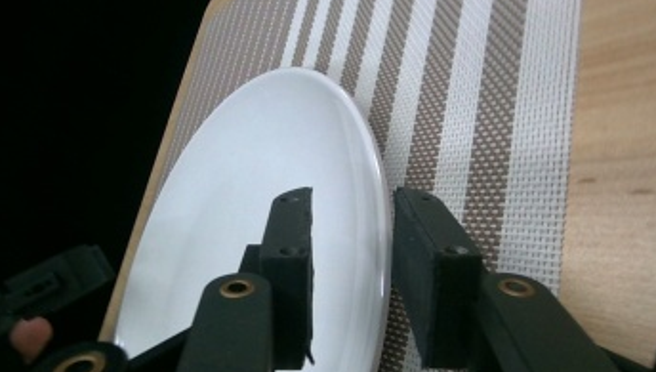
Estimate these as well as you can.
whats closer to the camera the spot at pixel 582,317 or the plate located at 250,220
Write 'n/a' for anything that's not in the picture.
the spot at pixel 582,317
